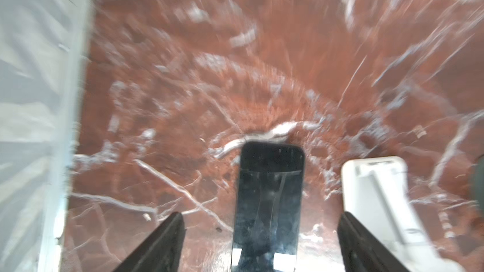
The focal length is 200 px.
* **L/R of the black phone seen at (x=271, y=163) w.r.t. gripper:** right
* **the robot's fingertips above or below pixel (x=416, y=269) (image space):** above
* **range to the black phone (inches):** 8.4
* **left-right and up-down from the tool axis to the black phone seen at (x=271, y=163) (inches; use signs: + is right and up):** (0.5, -2.2)
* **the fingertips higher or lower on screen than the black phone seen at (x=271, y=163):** lower
